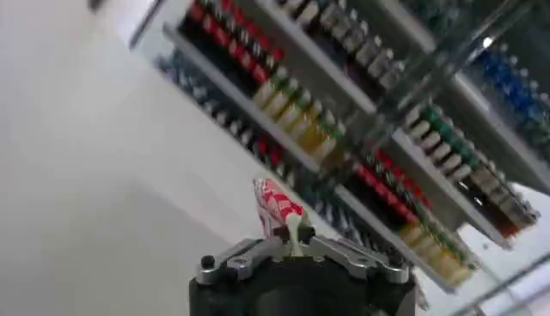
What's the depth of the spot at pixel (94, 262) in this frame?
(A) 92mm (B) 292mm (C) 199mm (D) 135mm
(C) 199mm
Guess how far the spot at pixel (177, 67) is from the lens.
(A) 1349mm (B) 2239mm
(A) 1349mm
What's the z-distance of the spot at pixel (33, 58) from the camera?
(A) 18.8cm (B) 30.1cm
(B) 30.1cm
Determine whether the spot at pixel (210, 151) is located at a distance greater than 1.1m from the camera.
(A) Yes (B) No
(B) No
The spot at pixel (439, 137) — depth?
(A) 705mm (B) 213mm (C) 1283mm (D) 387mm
(C) 1283mm
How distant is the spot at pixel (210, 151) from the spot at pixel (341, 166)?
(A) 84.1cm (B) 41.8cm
(A) 84.1cm
